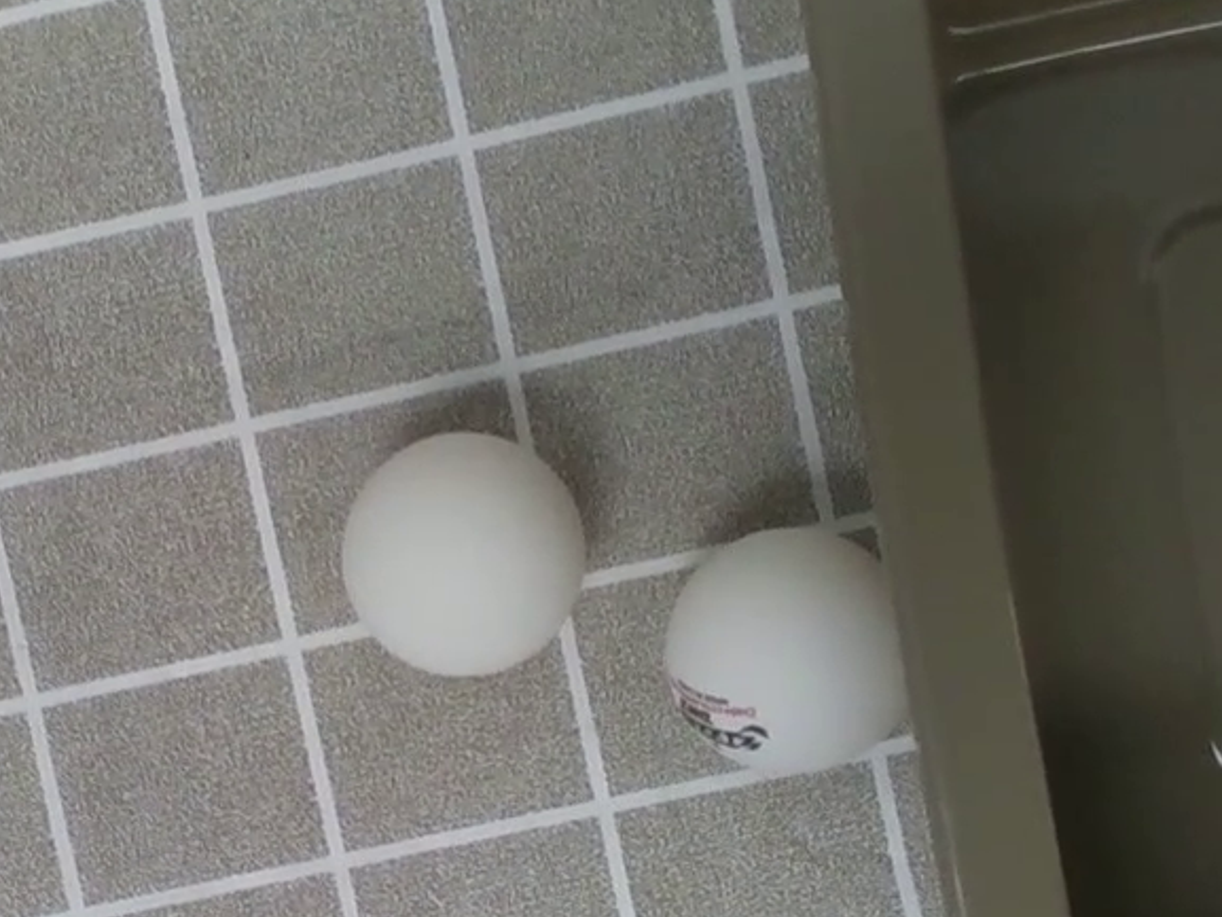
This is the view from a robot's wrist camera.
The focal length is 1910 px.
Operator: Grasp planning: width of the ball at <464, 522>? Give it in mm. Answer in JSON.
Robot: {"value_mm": 39}
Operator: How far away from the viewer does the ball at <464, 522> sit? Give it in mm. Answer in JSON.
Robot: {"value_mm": 301}
